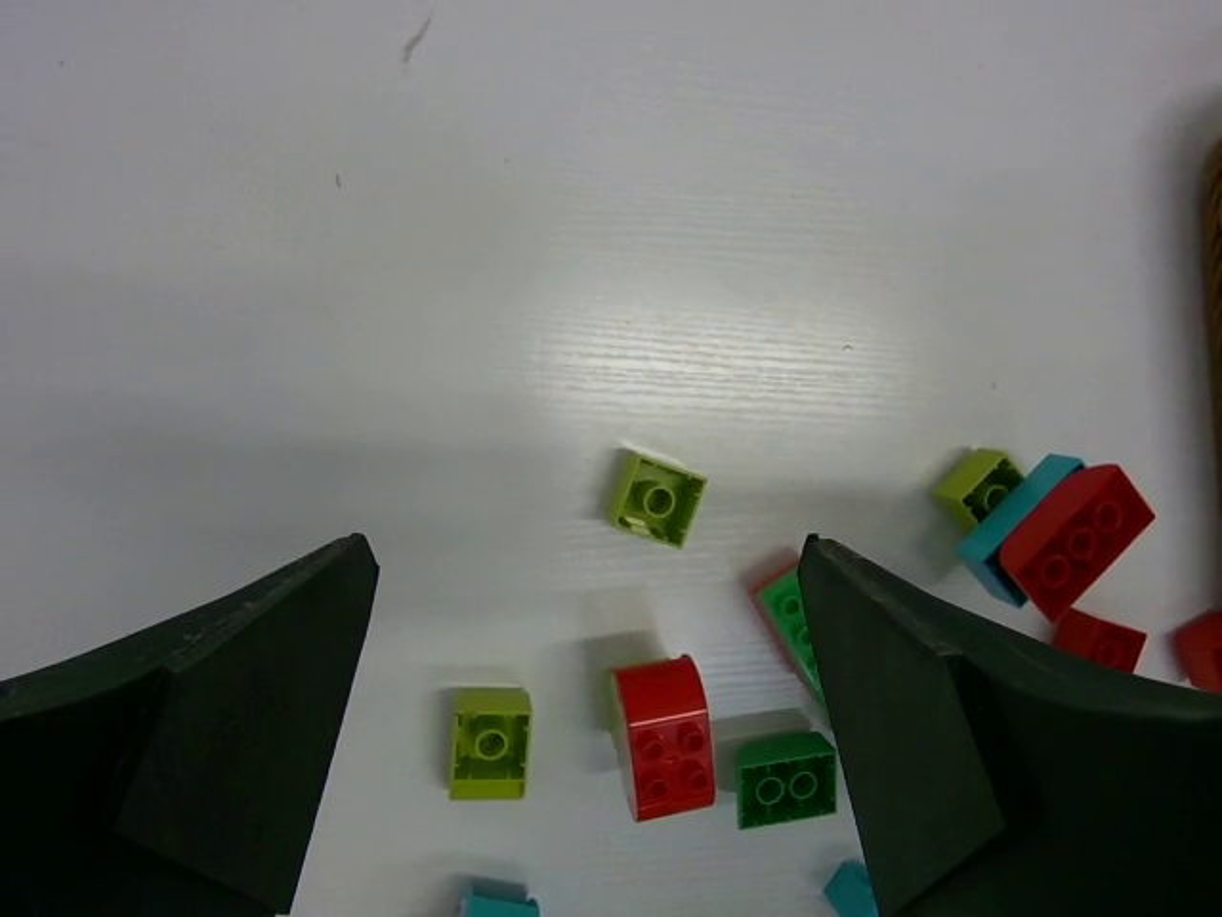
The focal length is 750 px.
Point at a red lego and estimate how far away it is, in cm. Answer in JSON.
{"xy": [659, 696], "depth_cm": 28.6}
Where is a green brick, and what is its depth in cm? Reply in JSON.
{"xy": [787, 772], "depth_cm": 33.8}
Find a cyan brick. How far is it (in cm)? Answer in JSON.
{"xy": [982, 545], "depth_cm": 32.5}
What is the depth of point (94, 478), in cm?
28.2
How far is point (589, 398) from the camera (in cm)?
31.6
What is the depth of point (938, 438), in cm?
35.1
